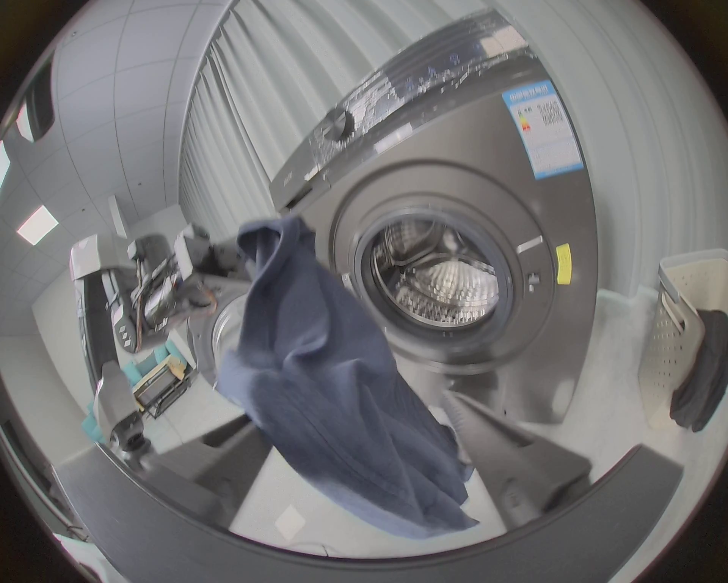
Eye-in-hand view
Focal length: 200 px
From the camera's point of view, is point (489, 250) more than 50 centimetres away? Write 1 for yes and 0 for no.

0

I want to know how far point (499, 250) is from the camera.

24.5 centimetres

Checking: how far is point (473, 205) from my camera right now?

24.0 centimetres

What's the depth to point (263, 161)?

106.7 centimetres

